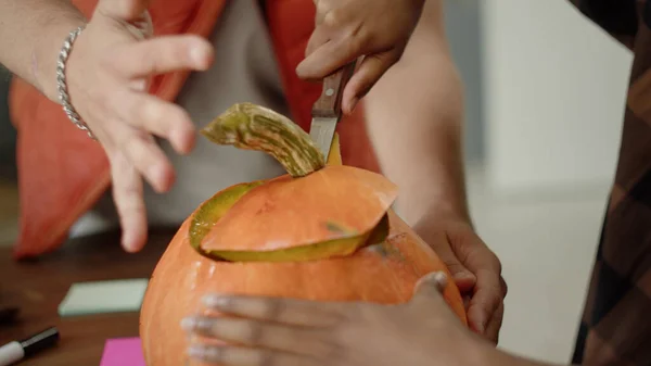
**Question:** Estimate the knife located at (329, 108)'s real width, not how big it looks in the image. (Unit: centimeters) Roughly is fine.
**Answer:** 2 centimeters

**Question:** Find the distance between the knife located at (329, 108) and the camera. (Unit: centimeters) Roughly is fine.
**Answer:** 69 centimeters

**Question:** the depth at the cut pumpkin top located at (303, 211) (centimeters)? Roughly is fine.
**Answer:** 58 centimeters

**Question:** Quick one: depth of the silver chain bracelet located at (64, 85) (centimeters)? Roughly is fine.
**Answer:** 65 centimeters

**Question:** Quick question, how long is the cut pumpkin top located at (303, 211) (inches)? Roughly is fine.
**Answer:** 5 inches

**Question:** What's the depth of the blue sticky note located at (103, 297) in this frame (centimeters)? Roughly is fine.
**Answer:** 83 centimeters

